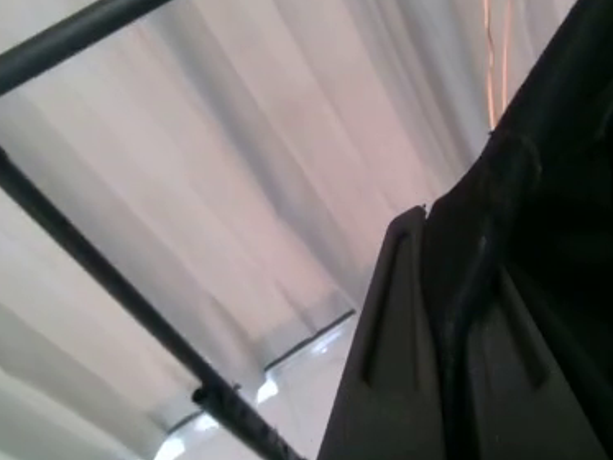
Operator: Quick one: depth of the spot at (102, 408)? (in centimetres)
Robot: 138.2
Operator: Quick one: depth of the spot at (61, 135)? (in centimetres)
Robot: 103.7
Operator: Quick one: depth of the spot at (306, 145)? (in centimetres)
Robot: 117.2
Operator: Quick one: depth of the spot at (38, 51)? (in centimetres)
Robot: 41.4
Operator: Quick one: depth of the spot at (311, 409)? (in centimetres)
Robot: 146.7
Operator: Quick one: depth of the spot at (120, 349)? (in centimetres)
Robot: 130.4
